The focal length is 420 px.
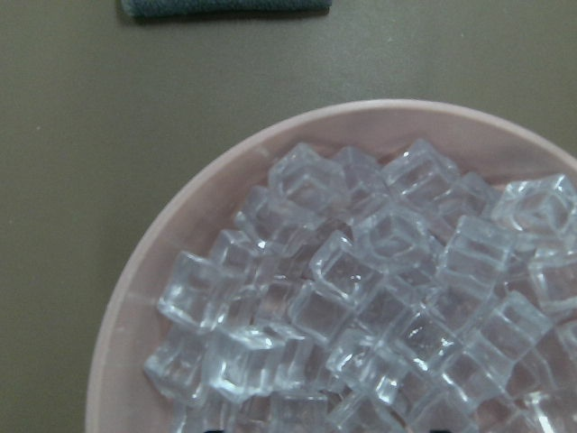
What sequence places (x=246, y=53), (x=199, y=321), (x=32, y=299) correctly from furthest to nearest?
(x=246, y=53) > (x=32, y=299) > (x=199, y=321)

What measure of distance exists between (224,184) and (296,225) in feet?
0.107

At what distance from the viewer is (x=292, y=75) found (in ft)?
0.812

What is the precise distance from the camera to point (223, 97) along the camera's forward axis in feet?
0.795

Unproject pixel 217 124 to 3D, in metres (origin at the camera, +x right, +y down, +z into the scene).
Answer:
(-0.041, -0.052, 0.240)

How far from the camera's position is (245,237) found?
0.546 ft

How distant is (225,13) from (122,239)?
0.146 metres

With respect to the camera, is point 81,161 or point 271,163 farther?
point 81,161

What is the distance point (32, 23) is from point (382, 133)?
0.710 feet

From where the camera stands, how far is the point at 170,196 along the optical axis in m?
0.232

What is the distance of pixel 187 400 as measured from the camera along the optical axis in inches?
6.16

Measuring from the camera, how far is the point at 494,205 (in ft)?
0.539

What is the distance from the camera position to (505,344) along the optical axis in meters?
0.171

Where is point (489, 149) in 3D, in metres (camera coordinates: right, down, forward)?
(0.075, -0.025, 0.156)

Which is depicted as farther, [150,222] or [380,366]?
[150,222]

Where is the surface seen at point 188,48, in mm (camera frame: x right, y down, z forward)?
(-59, -98, 245)

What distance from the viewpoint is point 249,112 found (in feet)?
0.795

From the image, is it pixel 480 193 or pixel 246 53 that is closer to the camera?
pixel 480 193

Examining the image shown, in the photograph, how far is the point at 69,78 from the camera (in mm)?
237

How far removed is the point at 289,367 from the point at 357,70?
0.575ft

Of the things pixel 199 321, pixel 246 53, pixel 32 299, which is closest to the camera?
pixel 199 321

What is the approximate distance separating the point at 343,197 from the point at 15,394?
0.194 metres

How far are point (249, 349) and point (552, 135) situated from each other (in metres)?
0.225
